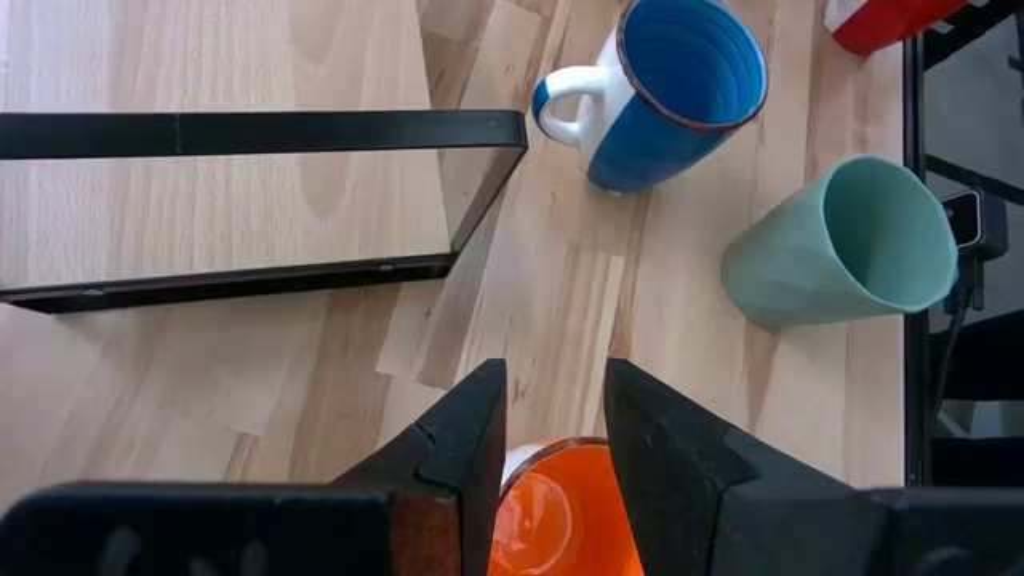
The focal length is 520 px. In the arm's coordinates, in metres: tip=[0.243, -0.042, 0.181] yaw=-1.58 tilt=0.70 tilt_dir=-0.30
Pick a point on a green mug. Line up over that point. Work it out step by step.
Green mug: pixel (844, 280)
Spot straight below the gripper: (455, 431)
Offset right in the picture ≈ 0.188 m
Offset up in the picture ≈ 0.072 m
Picture right, in the arm's axes = (cos(yaw), sin(yaw)) = (cos(-1.58), sin(-1.58)) = (-0.009, -1.000)
Picture up, in the arm's axes = (-sin(yaw), cos(yaw)) = (1.000, -0.009)
Move = offset right × picture right + offset up × picture up = 0.188 × (-0.009, -1.000) + 0.072 × (1.000, -0.009) = (0.070, -0.189) m
Target = tip + move = (0.243, -0.042) + (0.070, -0.189) = (0.313, -0.231) m
Length of the move = √(0.070² + (-0.189)²) = 0.202 m
Lined up already (within 0.02 m)? 0.202 ≥ 0.02, so no
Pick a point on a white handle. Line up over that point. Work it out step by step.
White handle: pixel (570, 80)
Spot straight below the gripper: (455, 431)
Offset right in the picture ≈ 0.045 m
Offset up in the picture ≈ 0.175 m
Picture right, in the arm's axes = (cos(yaw), sin(yaw)) = (cos(-1.58), sin(-1.58)) = (-0.009, -1.000)
Picture up, in the arm's axes = (-sin(yaw), cos(yaw)) = (1.000, -0.009)
Move = offset right × picture right + offset up × picture up = 0.045 × (-0.009, -1.000) + 0.175 × (1.000, -0.009) = (0.175, -0.047) m
Target = tip + move = (0.243, -0.042) + (0.175, -0.047) = (0.418, -0.089) m
Length of the move = √(0.175² + (-0.047)²) = 0.181 m
Lined up already (within 0.02 m)? 0.181 ≥ 0.02, so no
